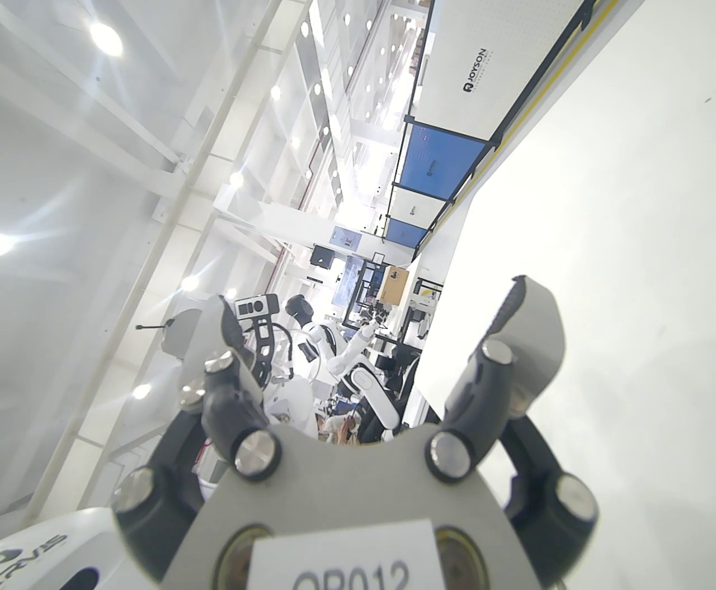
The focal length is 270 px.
The real-world distance between pixel <269, 219> and pixel <450, 79> is approximately 4.64 metres.
The distance between the lens and pixel <269, 219> is 5.84 metres.
Measured from the camera, the farther of pixel <82, 451> and pixel <596, 362> is pixel <82, 451>.
Pixel <652, 226> is at a depth of 0.20 metres.
The camera depth at pixel <108, 246> is 4.18 metres.
